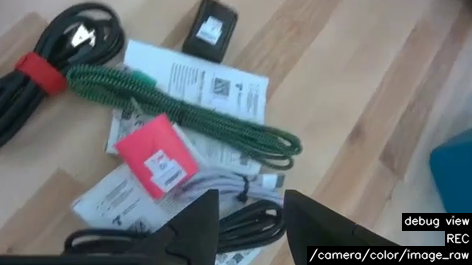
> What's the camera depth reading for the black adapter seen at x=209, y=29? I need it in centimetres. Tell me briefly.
Looks like 20.4 cm.
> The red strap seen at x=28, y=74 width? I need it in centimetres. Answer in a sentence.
It's about 1.5 cm across.
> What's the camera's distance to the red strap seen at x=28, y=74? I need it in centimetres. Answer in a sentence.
The camera is 16.7 cm from the red strap seen at x=28, y=74.
